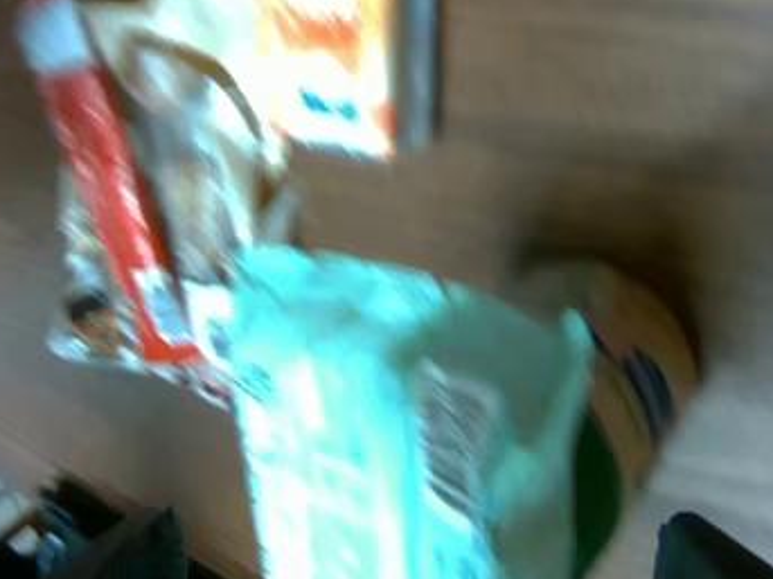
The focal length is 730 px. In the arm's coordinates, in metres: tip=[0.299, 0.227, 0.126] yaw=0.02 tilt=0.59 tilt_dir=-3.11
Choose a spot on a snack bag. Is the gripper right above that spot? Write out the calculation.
Snack bag: pixel (411, 395)
Spot straight below the gripper: (544, 416)
Offset right in the image: about -0.020 m
Offset up in the image: about 0.001 m
Image right, in the arm's axes = (cos(yaw), sin(yaw)) = (cos(0.02), sin(0.02)) = (1.000, 0.020)
Image up, in the arm's axes = (-sin(yaw), cos(yaw)) = (-0.020, 1.000)
Move = offset right * image right + offset up * image up = -0.020 * (1.000, 0.020) + 0.001 * (-0.020, 1.000) = (-0.020, 0.001) m
Target = tip + move = (0.299, 0.227) + (-0.020, 0.001) = (0.279, 0.228) m
Length of the move = sqrt((-0.020)^2 + 0.001^2) = 0.02002 m
Lined up (within 0.02 m)? 0.02002 >= 0.02, so no
